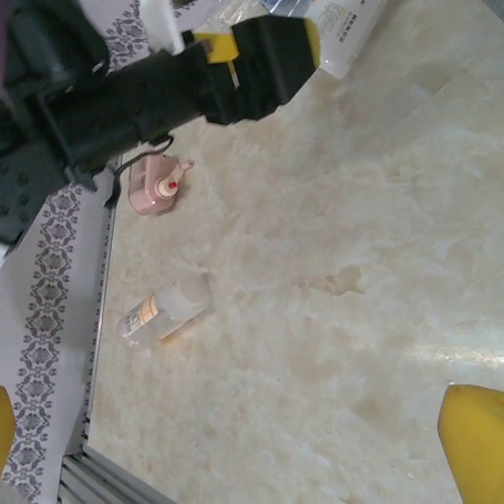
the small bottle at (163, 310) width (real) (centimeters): 6
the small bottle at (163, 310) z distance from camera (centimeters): 55
